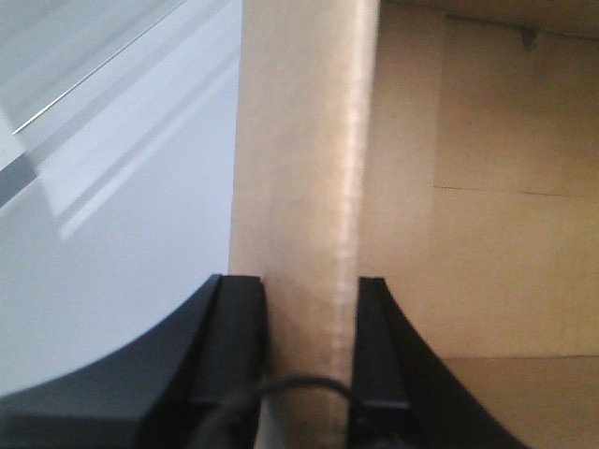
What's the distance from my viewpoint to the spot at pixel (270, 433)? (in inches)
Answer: Maybe 4.0 inches.
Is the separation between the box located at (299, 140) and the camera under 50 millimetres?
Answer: No.
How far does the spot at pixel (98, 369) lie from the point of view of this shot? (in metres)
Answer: 0.068 metres from the camera.
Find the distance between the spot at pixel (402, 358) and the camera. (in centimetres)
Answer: Approximately 8.0 centimetres.
